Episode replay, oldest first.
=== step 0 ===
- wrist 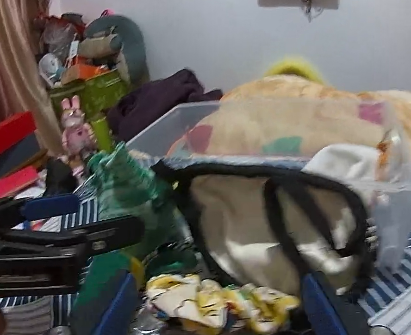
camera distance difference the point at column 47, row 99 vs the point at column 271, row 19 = 10 in
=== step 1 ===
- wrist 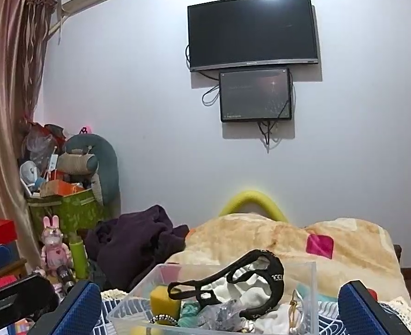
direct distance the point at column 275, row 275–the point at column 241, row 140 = 54 in
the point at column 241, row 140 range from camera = 65 in
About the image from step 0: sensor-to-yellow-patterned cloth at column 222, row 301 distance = 4 in
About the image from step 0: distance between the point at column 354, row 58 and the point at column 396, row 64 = 9 in
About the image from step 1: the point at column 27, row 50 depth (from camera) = 70 in
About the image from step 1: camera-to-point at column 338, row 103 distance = 57 in
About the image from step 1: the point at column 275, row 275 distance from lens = 13 in
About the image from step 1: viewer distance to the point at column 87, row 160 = 70 in
